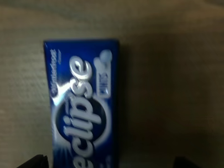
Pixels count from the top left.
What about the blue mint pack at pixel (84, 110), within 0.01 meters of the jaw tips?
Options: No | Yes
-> No
